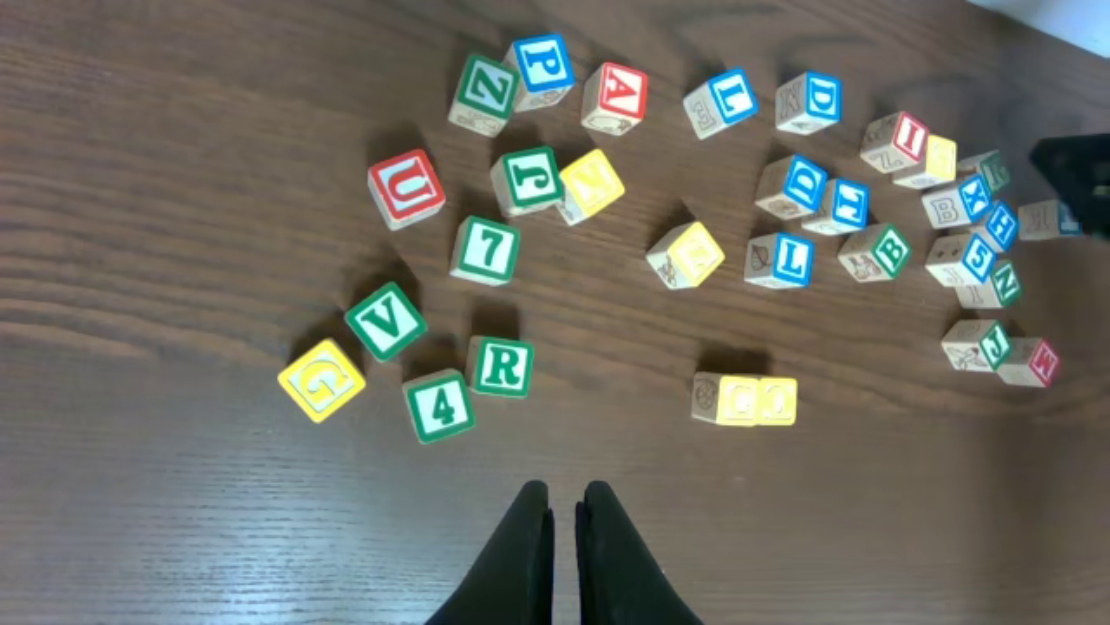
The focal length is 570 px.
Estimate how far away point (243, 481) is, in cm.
28.6
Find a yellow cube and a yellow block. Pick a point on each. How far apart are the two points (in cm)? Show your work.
Yellow cube: pixel (592, 181), depth ≈ 32.1 cm
Yellow block: pixel (696, 252), depth ≈ 34.6 cm
Difference in the image plane ≈ 7.5 cm
Depth difference = 34.6 - 32.1 = 2.5 cm
Total distance = sqrt(difference in the image plane^2 + depth difference^2) = sqrt(7.5^2 + 2.5^2) = 7.9 cm
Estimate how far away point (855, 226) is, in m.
0.386
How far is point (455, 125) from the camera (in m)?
0.327
